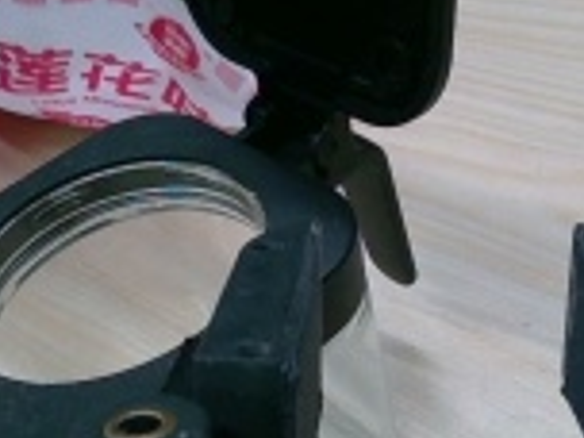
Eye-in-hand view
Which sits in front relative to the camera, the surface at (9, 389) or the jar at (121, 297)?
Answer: the surface at (9, 389)
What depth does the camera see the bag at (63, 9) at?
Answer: 27.5 centimeters
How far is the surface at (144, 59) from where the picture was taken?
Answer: 28.5 centimeters
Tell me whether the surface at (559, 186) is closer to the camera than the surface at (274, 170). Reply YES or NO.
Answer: NO
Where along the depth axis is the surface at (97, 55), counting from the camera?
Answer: 28.3 centimeters
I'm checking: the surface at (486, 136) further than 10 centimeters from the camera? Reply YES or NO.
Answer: YES
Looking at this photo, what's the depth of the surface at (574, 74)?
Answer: 31.1 centimeters
